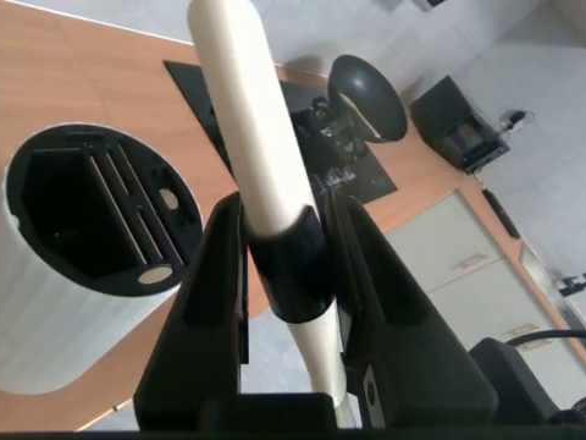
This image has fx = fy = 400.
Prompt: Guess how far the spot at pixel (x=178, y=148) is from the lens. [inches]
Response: 26.7 inches.

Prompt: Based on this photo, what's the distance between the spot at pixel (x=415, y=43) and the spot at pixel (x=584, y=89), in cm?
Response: 97.8 centimeters.

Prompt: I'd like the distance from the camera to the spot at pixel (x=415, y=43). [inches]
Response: 60.5 inches.

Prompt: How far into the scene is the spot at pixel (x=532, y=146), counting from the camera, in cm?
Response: 207.6 centimeters.

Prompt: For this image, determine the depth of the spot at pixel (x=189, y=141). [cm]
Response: 71.1 centimeters.

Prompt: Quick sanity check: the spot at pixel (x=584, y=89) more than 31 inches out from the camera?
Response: Yes.

